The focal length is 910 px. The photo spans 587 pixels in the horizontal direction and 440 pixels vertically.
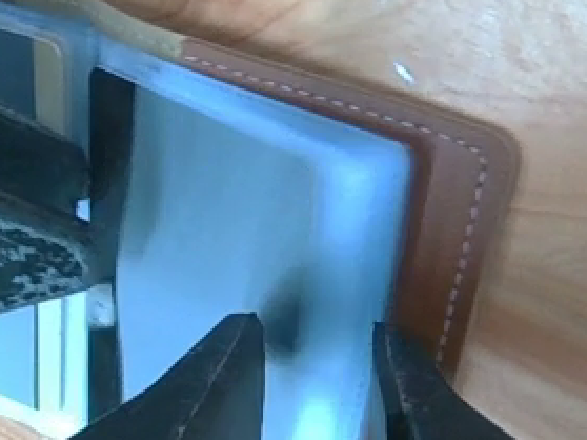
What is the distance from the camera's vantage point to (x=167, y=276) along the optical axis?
0.556 ft

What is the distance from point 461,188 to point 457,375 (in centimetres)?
3.3

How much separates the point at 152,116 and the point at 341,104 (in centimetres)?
3.5

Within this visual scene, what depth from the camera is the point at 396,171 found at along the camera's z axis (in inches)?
5.42

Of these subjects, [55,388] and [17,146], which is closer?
[17,146]

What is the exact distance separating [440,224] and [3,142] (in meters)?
0.078

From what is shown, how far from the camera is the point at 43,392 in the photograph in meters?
0.204

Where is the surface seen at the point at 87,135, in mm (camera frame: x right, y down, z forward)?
(-38, -15, 169)

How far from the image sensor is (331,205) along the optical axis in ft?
0.467

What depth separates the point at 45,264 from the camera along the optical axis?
0.152 metres

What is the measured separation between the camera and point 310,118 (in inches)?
5.62

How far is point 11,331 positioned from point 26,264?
0.186 ft

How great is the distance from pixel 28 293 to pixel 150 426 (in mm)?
66

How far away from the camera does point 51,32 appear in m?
0.163

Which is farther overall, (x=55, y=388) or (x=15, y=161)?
(x=55, y=388)

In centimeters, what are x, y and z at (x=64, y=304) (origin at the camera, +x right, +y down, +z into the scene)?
(-4.7, 1.7, 19.0)

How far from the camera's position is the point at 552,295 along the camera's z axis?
0.134 meters

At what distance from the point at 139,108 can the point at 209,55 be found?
16mm

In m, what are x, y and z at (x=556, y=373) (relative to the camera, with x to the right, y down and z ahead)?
(0.041, 0.024, 0.138)

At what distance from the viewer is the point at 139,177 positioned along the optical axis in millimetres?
165
